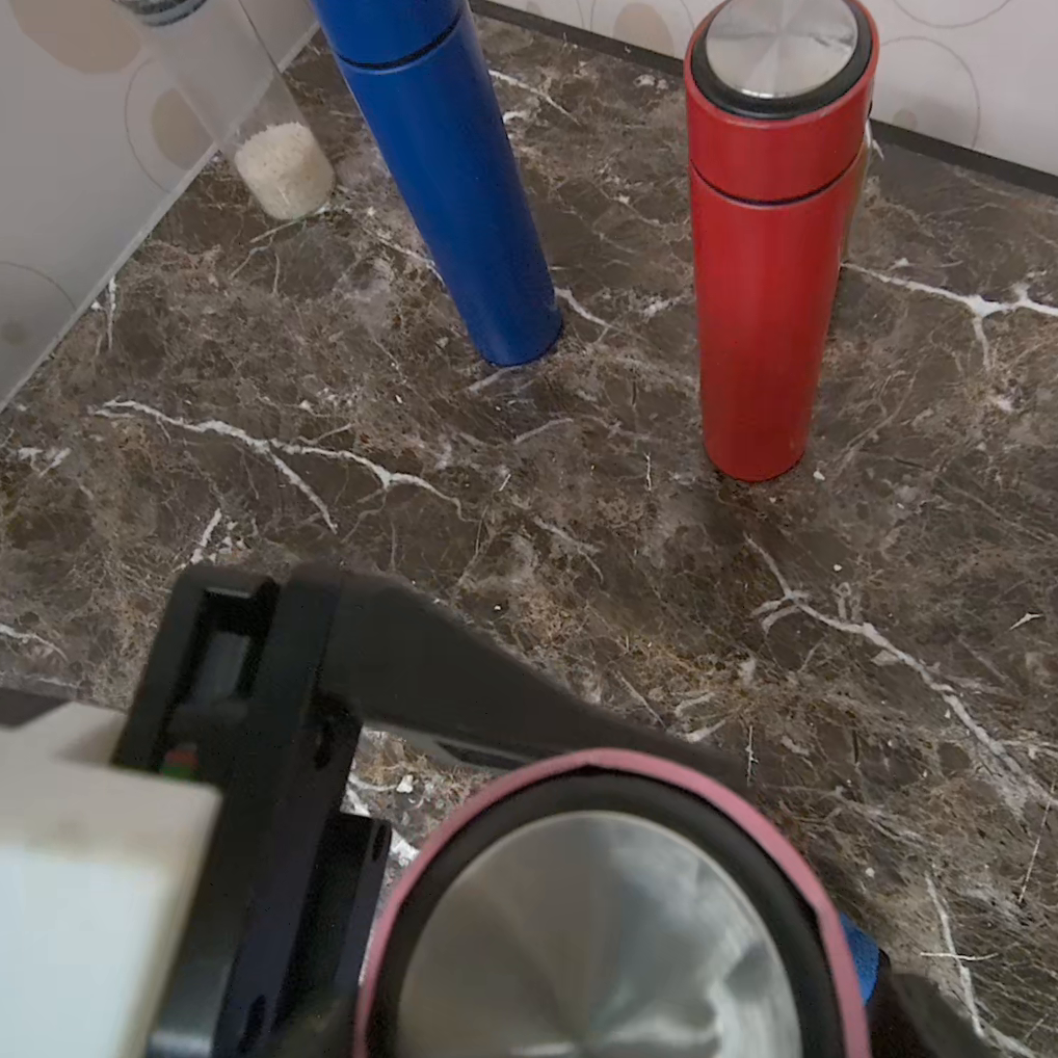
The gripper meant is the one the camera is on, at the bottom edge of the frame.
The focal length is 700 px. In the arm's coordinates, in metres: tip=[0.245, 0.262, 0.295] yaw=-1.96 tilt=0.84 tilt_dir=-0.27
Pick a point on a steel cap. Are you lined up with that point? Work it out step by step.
Steel cap: at (599, 1025)
Going straight down, the gripper lands at: (624, 1017)
Error right in the image ≈ -0.002 m
Error up in the image ≈ 0.001 m
Image right, in the arm's axes = (cos(yaw), sin(yaw)) = (cos(-1.96), sin(-1.96)) = (-0.379, -0.925)
Image up, in the arm's axes = (-sin(yaw), cos(yaw)) = (0.925, -0.379)
Move = error right · image right + error up · image up = -0.002 · (-0.379, -0.925) + 0.001 · (0.925, -0.379) = (0.002, 0.001) m
Target = tip + move = (0.245, 0.262) + (0.002, 0.001) = (0.247, 0.263) m
Length of the move = √(0.002² + 0.001²) = 0.002 m
Lined up (within 0.02 m)? 0.002 < 0.02, so yes
